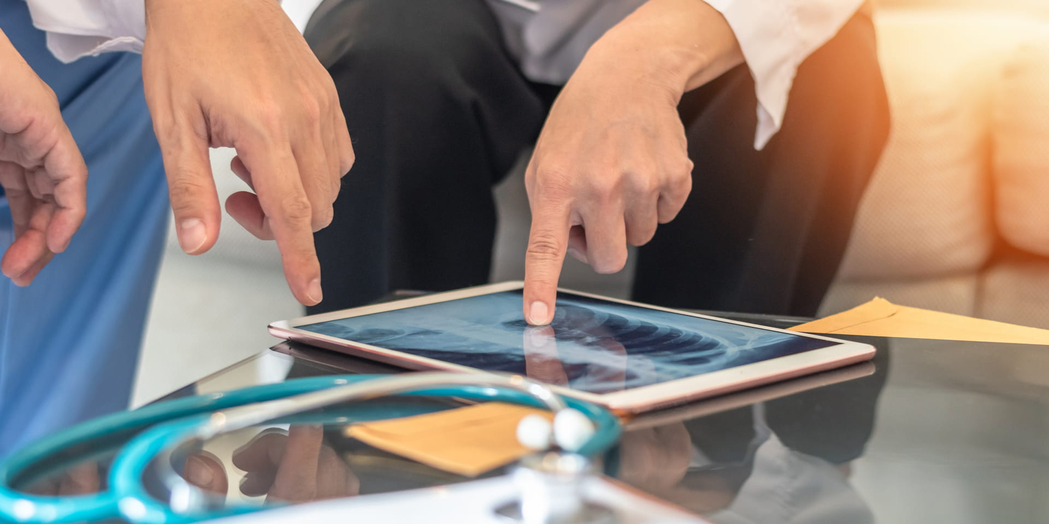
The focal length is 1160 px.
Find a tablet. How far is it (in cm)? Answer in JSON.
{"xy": [576, 345], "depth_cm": 58.6}
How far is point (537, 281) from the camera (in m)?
0.68
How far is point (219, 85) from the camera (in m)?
0.66
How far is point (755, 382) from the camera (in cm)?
52.6
